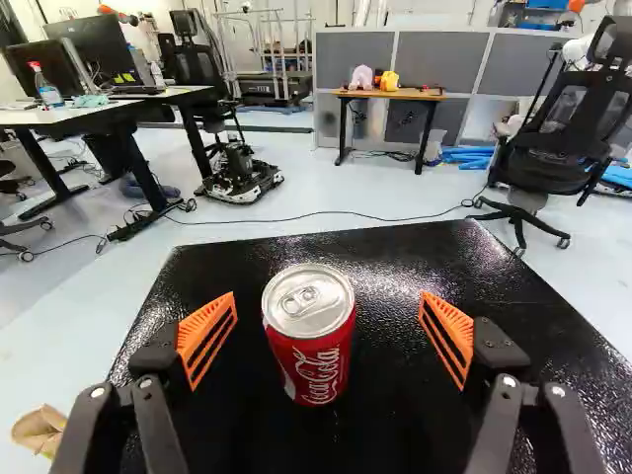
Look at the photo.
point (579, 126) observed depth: 112 cm
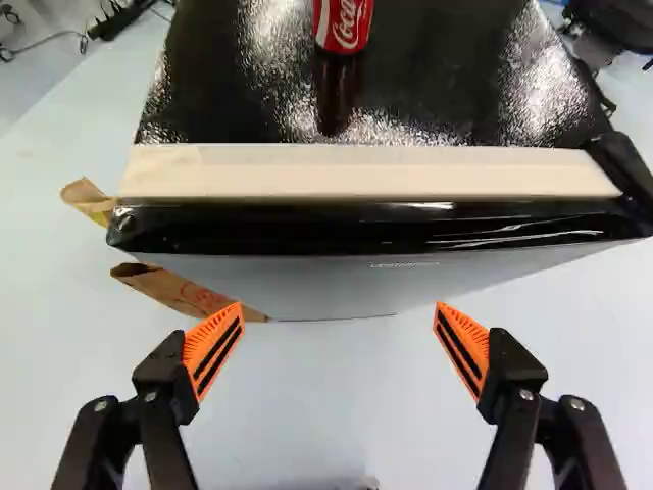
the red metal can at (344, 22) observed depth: 22 cm
